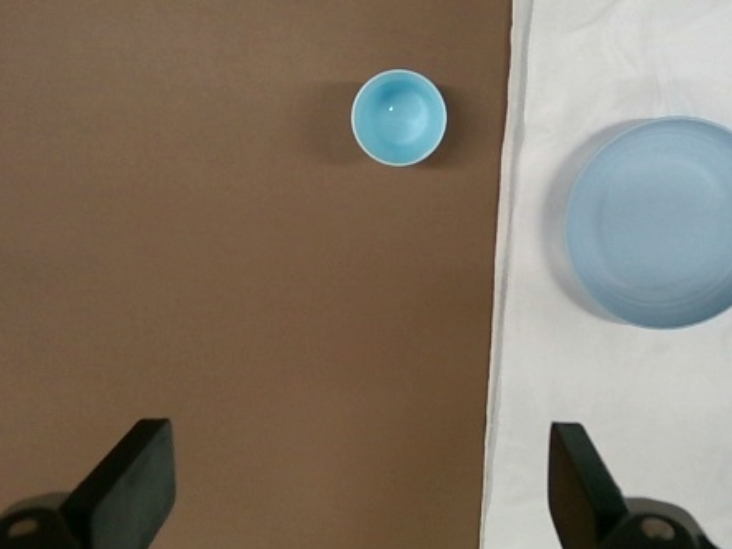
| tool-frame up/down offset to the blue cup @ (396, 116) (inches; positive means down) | -4.6 |
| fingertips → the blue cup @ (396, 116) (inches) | 17.6 |
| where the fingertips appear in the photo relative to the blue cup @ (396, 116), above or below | below |
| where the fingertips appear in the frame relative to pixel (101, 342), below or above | below |
